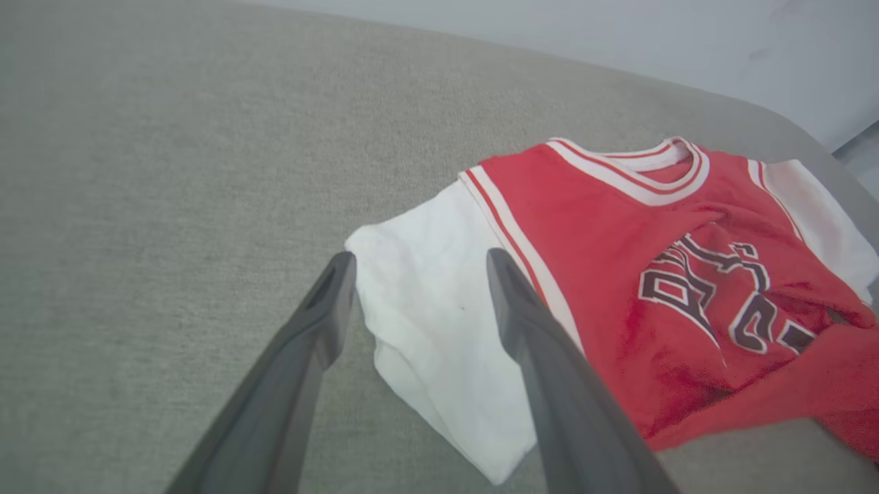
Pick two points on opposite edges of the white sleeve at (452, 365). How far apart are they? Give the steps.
True size ≈ 13.8 cm
Edges: (413, 209), (479, 470)
Size in the image = √((479 − 413)² + (470 − 209)²) = 269 px
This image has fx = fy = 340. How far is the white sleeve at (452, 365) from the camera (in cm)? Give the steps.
Depth = focal length × true size ÷ size in the image = 340 × 13.8 ÷ 269 = 17.4 cm
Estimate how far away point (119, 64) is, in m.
0.236
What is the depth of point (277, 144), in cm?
21.6
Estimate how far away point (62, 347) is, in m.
0.137
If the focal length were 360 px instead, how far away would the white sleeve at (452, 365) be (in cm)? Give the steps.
Depth = focal length × true size ÷ size in the image = 360 × 13.8 ÷ 269 = 18.5 cm
